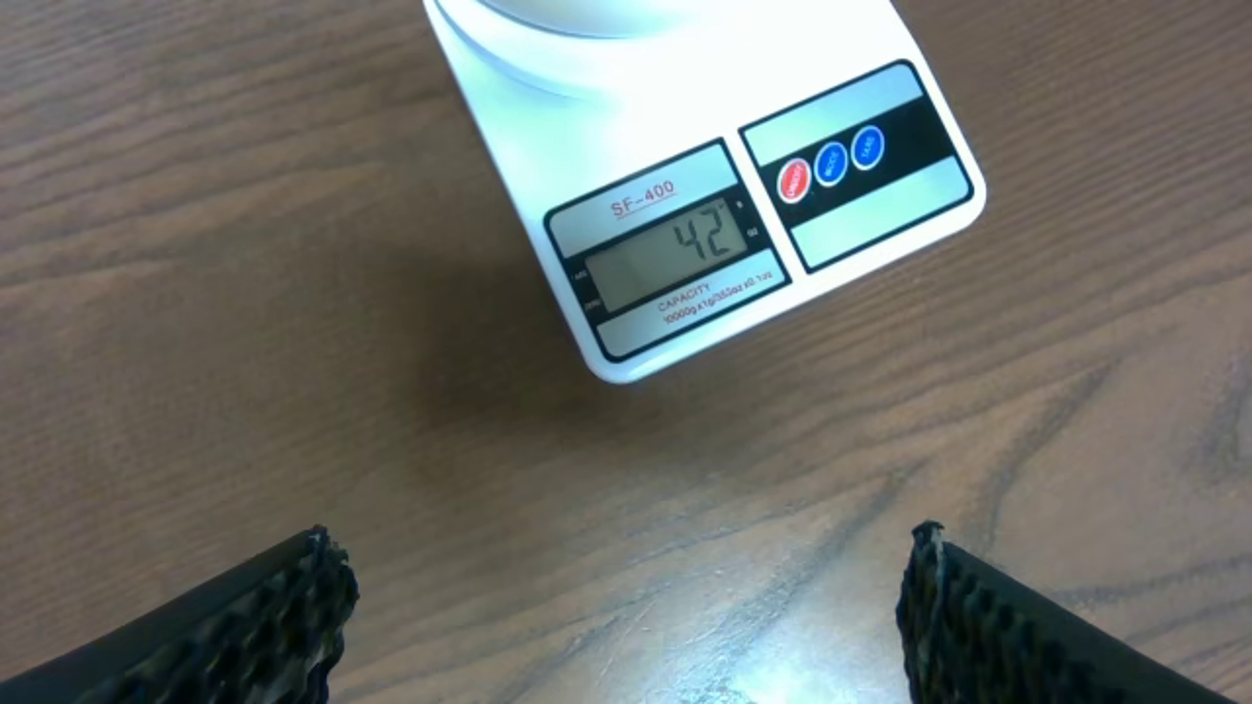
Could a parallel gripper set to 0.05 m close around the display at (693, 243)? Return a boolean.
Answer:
True
